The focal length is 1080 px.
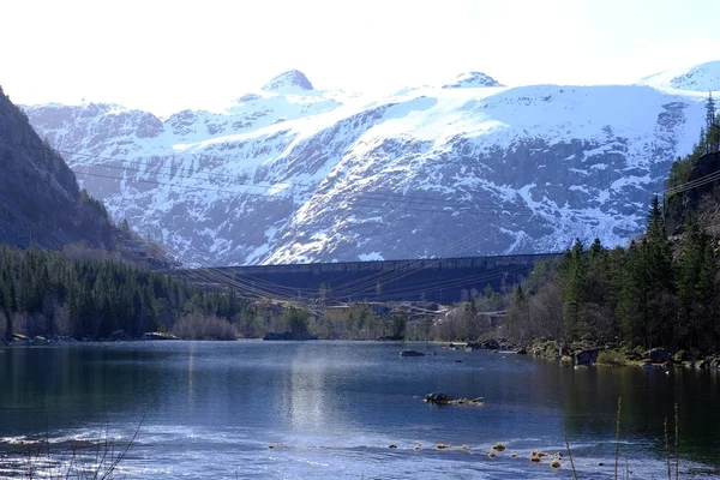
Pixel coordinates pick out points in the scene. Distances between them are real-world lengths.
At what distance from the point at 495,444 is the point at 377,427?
10.2 m

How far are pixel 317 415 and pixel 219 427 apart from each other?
9179mm

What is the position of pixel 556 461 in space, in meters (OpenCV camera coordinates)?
(9.87, 11.14, 54.56)

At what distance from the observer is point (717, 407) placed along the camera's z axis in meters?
74.6

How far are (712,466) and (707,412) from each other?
20.0m

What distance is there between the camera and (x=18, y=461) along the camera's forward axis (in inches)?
2029

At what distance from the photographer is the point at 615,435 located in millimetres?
64062

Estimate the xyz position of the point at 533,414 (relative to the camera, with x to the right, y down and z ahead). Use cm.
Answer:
(1187, 1195, 7419)

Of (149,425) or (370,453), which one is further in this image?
(149,425)

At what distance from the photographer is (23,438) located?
2325 inches

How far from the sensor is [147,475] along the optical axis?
4966 cm

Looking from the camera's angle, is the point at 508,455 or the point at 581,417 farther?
the point at 581,417

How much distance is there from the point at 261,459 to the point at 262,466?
224cm

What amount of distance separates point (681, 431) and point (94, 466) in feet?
113

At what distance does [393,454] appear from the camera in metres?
56.9

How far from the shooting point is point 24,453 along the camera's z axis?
53.6 meters

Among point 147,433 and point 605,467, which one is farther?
point 147,433

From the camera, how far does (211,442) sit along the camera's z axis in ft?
200

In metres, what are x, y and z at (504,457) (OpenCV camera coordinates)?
(7.45, 11.22, 55.84)

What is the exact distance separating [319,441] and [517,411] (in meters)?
19.2

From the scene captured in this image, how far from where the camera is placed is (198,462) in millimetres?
53594
